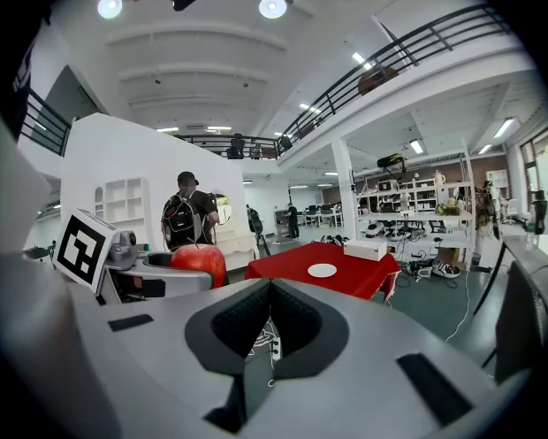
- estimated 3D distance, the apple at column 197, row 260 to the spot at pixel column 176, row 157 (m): 2.41
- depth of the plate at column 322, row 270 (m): 0.69
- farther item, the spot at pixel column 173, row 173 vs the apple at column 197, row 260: spot at pixel column 173, row 173
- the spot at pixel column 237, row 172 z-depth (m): 2.49
